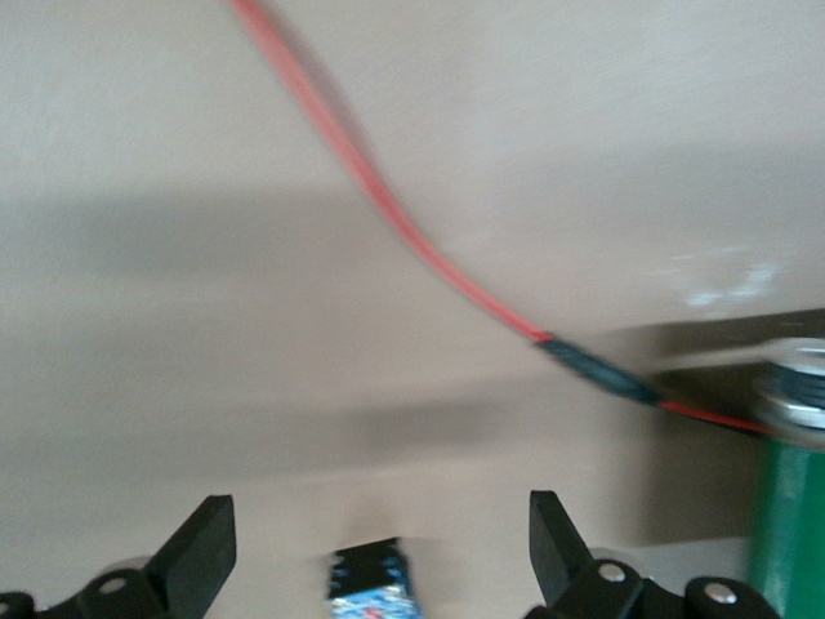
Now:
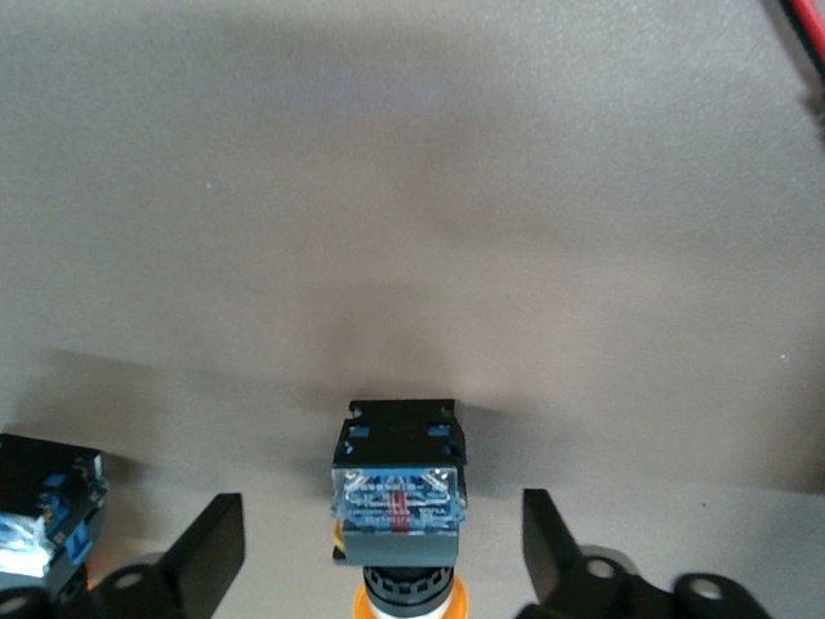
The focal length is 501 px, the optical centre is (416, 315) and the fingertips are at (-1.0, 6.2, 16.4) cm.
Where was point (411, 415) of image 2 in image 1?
[372, 555]
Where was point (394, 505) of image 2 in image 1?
[368, 616]
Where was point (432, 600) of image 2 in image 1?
out of view
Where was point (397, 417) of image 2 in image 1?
[364, 558]
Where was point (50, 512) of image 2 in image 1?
out of view
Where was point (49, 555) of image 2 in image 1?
out of view
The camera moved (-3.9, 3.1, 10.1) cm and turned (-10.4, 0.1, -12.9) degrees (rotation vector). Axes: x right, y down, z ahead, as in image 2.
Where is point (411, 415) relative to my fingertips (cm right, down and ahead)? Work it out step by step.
In image 1: (372, 555)
Lens distortion: small
Corrected for the turn = (372, 555) rotated by (10.4, -0.1, 12.9) degrees = (335, 437)
Disparity in x = 335 - 411 = -76 px
Pixels from centre = 335 - 416 = -81 px
Depth = (focal length * move right - pixels from centre * move ahead) / disparity = (501 * (-3.9) - (-81) * 10.1) / (-76) = (-1953.9 - (-818.1)) / (-76) = -1135.8 / (-76) = 14.9 cm
Right of the camera = (x - centre x) * depth / focal length = (411 - 416) * 14.9 / 501 = -0.1 cm
Down from the camera = (y - centre y) * depth / focal length = (415 - 315) * 14.9 / 501 = 3.0 cm
Offset = (right, down, depth) - fingertips = (-0.1, 3.0, 14.9) - (-1.0, 6.2, 16.4) = (0.9, -3.2, -1.5) cm
If I closed now, would that point be between the fingertips? no
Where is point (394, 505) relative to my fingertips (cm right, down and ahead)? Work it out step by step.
In image 1: (368, 616)
Lens distortion: small
Corrected for the turn = (368, 616) rotated by (10.4, -0.1, 12.9) degrees = (320, 488)
Disparity in x = 320 - 394 = -74 px
Pixels from centre = 320 - 416 = -96 px
Depth = (focal length * move right - pixels from centre * move ahead) / disparity = (501 * (-3.9) - (-96) * 10.1) / (-74) = (-1953.9 - (-969.6)) / (-74) = -984.3 / (-74) = 13.3 cm
Right of the camera = (x - centre x) * depth / focal length = (394 - 416) * 13.3 / 501 = -0.6 cm
Down from the camera = (y - centre y) * depth / focal length = (505 - 315) * 13.3 / 501 = 5.0 cm
Offset = (right, down, depth) - fingertips = (-0.6, 5.0, 13.3) - (-1.0, 6.2, 16.4) = (0.4, -1.2, -3.1) cm
If I closed now, would that point be between the fingertips? maybe
